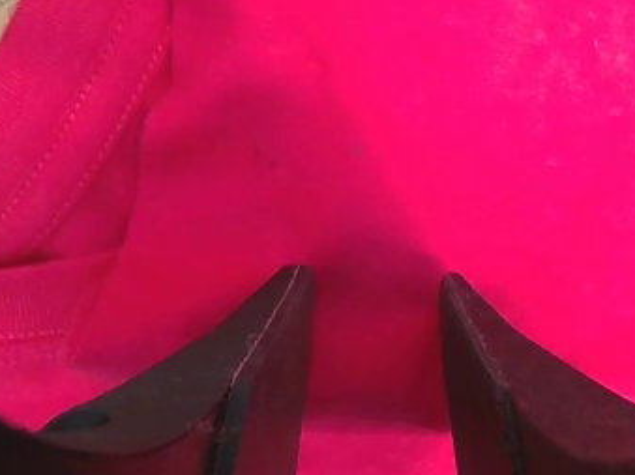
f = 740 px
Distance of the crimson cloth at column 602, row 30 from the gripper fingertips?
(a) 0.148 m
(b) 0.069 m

b

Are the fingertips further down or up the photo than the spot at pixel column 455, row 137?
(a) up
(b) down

b

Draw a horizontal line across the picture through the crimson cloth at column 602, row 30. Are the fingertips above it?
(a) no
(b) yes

a

